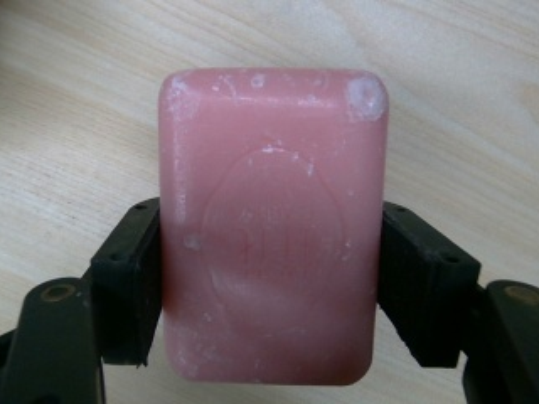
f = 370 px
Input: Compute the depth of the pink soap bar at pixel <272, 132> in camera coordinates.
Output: Around 75 mm.
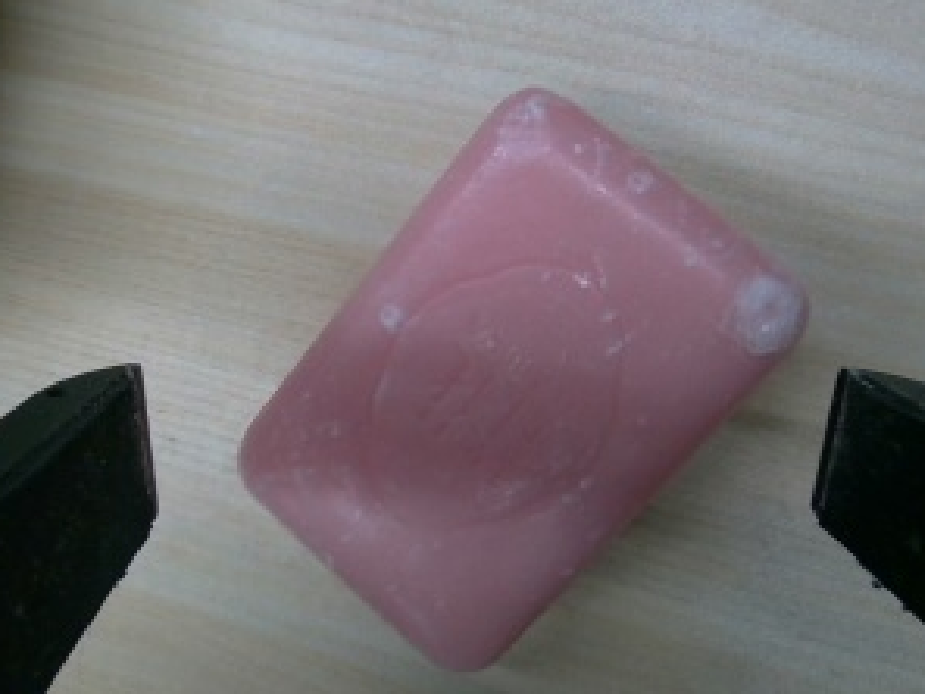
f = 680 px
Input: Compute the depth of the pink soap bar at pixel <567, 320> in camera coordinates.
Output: Around 95 mm.
